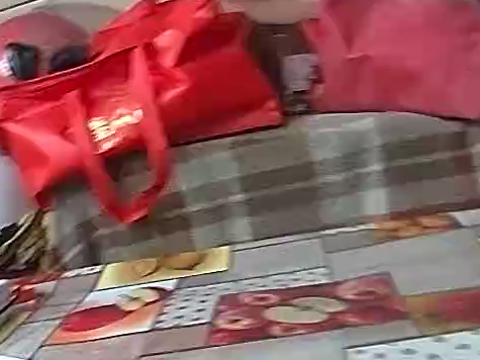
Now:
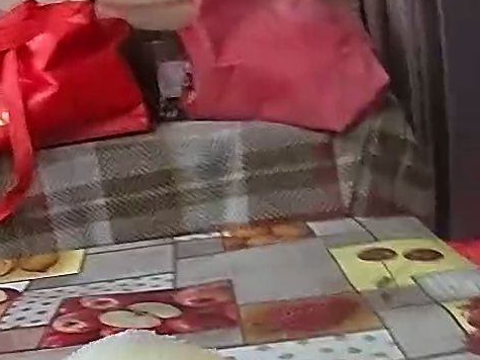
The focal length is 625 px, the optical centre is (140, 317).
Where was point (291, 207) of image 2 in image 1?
[429, 198]
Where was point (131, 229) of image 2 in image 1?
[271, 224]
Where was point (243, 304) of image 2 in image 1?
[407, 296]
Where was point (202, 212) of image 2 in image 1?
[340, 206]
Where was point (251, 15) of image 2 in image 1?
[376, 5]
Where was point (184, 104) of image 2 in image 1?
[312, 97]
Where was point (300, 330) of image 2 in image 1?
[471, 320]
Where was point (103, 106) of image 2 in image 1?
[233, 102]
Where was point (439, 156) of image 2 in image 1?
out of view
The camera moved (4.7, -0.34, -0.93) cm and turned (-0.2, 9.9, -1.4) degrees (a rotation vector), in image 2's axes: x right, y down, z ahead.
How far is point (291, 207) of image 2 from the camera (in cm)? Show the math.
Same point in image 1: (429, 198)
Lens distortion: too large to triangulate
Depth ≈ 78.2 cm
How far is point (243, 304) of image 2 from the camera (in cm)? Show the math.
Same point in image 1: (407, 296)
Lens distortion: too large to triangulate
Depth ≈ 51.1 cm
